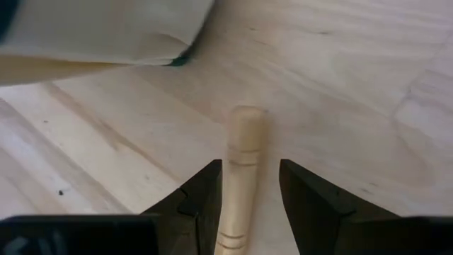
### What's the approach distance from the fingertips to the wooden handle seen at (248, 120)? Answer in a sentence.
The approach depth from the fingertips to the wooden handle seen at (248, 120) is about 26 millimetres.

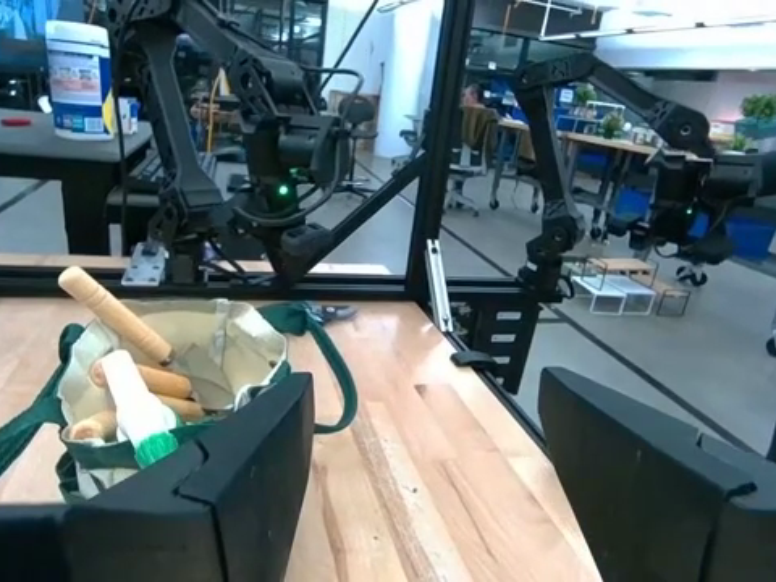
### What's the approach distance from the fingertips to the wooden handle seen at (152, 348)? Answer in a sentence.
The approach depth from the fingertips to the wooden handle seen at (152, 348) is about 237 millimetres.

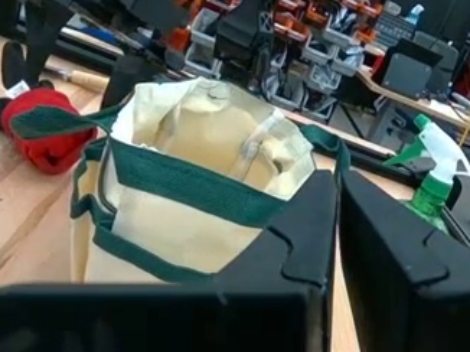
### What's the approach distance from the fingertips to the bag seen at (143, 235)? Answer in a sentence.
The approach depth from the fingertips to the bag seen at (143, 235) is about 104 millimetres.

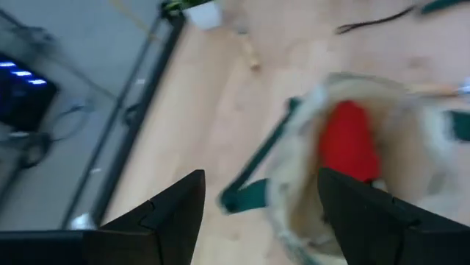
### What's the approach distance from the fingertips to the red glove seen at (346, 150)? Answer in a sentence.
The approach depth from the fingertips to the red glove seen at (346, 150) is about 135 millimetres.

